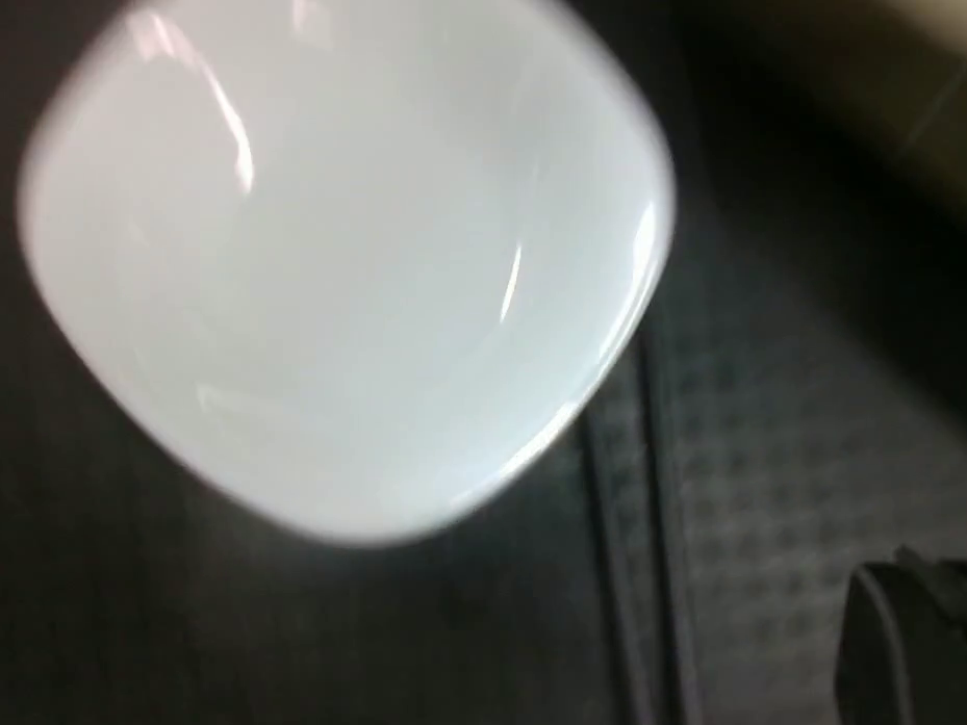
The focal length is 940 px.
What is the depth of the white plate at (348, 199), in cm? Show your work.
Actual size: about 16.0 cm
Edges: (31, 270), (660, 270)
Apparent size = 660 - 31 = 629 px
Distance from the camera = focal length * actual size / apparent size = 940 * 16.0 / 629 = 23.9 cm
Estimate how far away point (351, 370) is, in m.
0.25
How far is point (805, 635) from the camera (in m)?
0.26
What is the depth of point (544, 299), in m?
0.26
